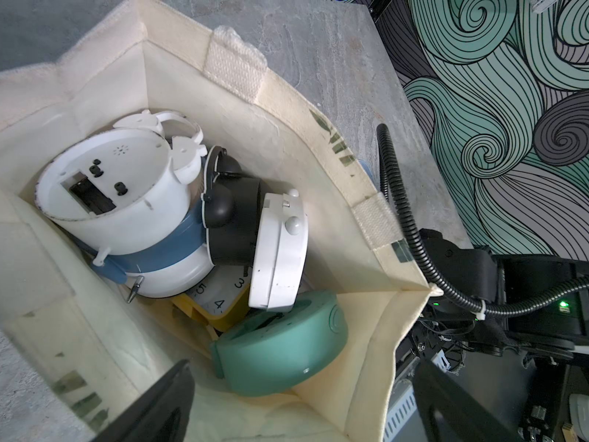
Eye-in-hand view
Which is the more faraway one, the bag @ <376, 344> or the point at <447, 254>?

The point at <447, 254>.

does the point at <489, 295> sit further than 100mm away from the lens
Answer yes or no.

Yes.

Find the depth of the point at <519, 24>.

Roughly 518mm.

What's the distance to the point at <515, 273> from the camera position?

Roughly 216mm.

